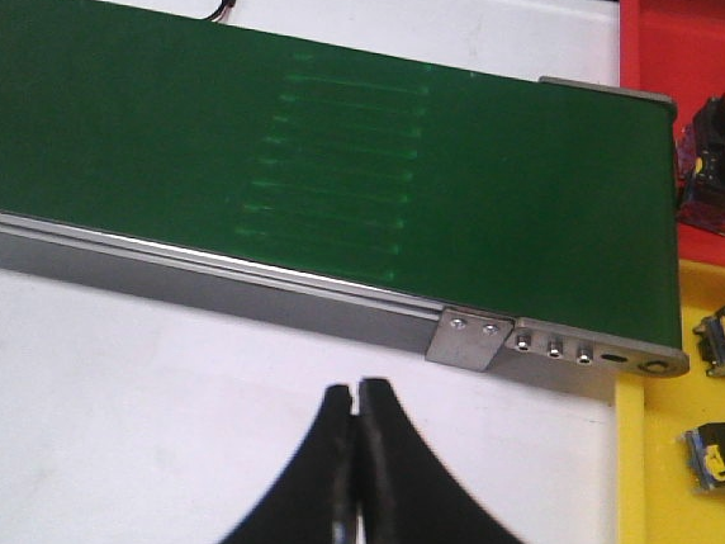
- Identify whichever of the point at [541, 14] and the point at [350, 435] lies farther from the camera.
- the point at [541, 14]
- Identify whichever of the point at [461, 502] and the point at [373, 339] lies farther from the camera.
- the point at [373, 339]
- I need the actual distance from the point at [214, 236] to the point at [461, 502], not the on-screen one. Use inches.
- approx. 9.6 inches
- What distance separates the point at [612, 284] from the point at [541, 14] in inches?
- approx. 10.7 inches
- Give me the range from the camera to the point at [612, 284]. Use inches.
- approx. 11.8 inches
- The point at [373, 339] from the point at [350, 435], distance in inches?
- approx. 10.1 inches
